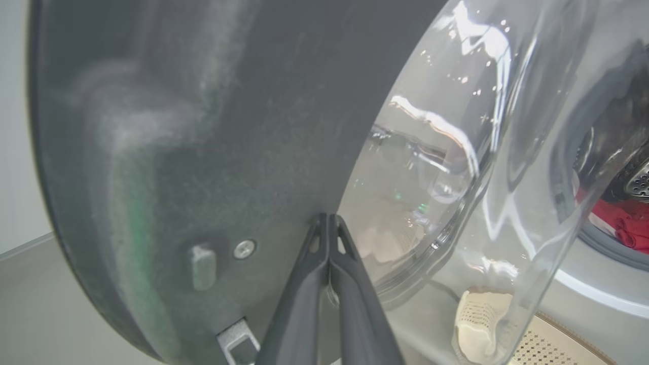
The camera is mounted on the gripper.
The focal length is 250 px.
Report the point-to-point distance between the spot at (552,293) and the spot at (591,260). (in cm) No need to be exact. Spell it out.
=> Nine centimetres.
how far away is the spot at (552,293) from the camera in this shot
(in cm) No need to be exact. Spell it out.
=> Forty-three centimetres.
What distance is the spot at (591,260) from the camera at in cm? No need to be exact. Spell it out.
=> Thirty-nine centimetres.
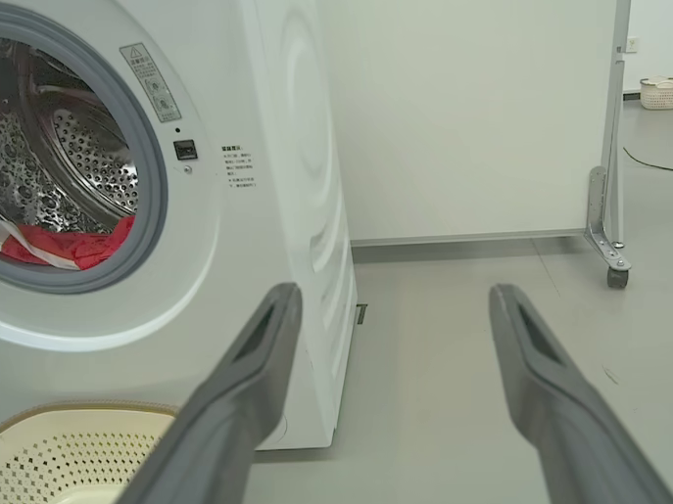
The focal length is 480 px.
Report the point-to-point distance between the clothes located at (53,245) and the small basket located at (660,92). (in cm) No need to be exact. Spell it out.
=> Two hundred sixty-six centimetres.
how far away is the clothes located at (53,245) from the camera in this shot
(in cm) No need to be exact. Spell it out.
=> Sixty-five centimetres.
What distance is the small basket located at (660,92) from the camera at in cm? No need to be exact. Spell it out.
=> Two hundred twenty-eight centimetres.
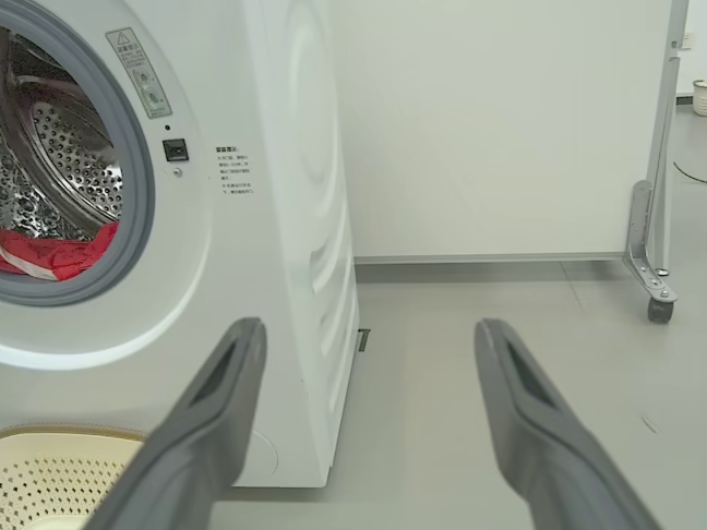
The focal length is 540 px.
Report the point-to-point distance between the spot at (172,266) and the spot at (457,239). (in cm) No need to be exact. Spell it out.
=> Sixty-eight centimetres.
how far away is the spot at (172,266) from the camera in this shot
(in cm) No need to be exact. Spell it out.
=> Fifty-six centimetres.
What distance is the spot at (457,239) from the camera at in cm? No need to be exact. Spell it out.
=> One hundred ten centimetres.
